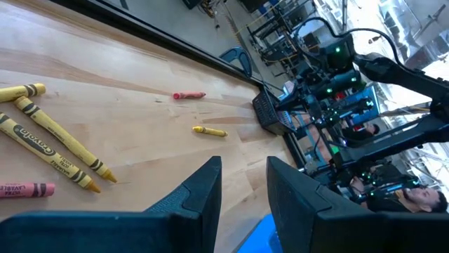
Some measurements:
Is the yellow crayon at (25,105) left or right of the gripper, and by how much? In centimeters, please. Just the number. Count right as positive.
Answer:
-15.7
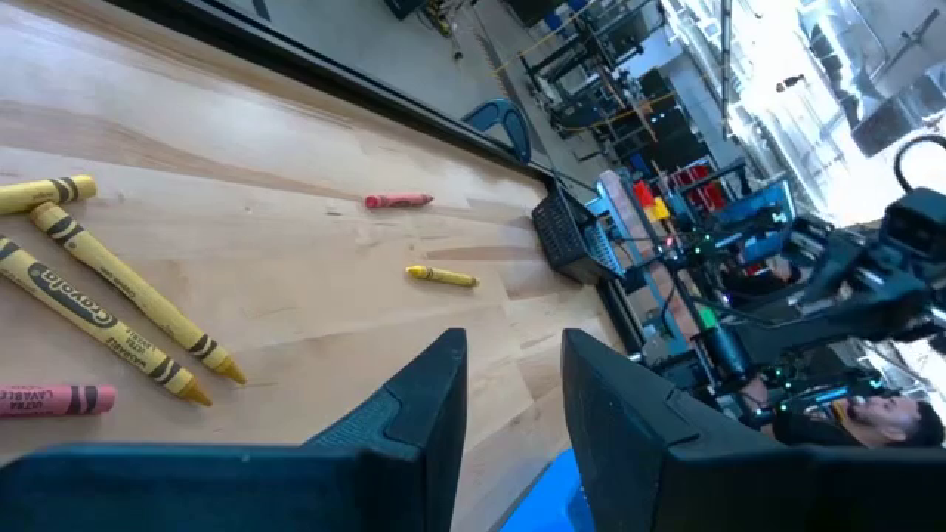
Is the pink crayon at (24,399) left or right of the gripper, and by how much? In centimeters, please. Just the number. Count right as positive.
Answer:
-14.0
